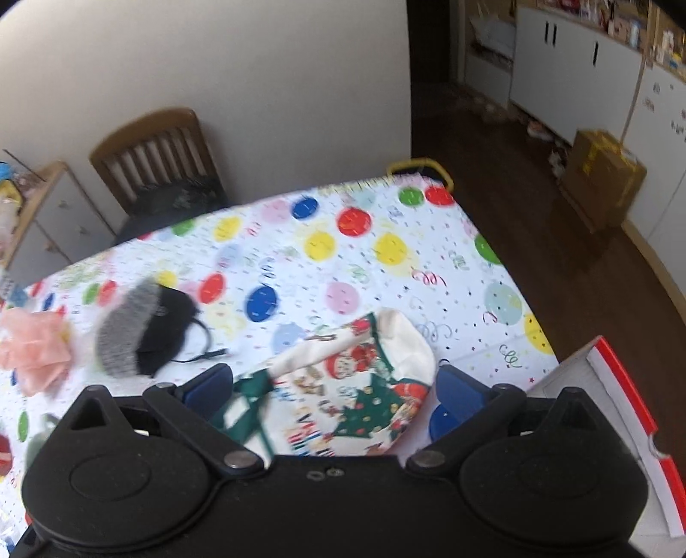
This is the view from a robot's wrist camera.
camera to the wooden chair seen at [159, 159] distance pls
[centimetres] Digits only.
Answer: 89.2
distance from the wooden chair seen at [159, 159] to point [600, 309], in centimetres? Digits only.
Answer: 176.6
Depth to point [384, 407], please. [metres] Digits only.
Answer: 0.252
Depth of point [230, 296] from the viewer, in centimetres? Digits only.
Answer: 34.3
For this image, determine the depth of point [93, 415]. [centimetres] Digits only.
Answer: 7.2
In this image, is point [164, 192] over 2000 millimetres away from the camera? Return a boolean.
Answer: false
